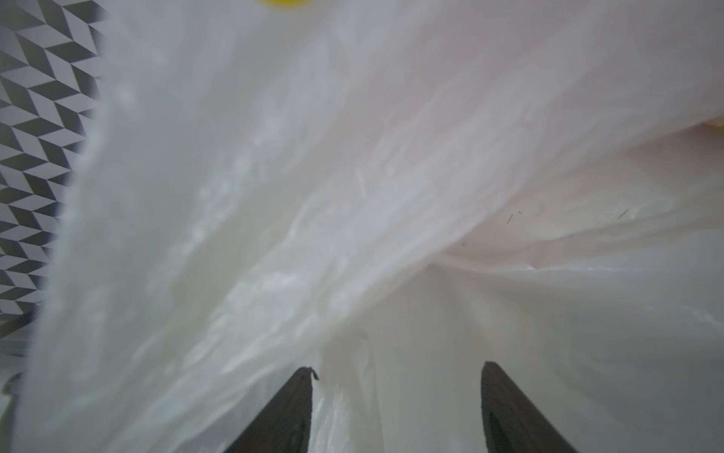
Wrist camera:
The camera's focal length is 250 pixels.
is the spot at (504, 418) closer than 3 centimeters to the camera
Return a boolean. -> false
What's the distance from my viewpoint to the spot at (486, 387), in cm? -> 8 centimeters
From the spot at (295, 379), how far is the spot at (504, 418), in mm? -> 62 millimeters
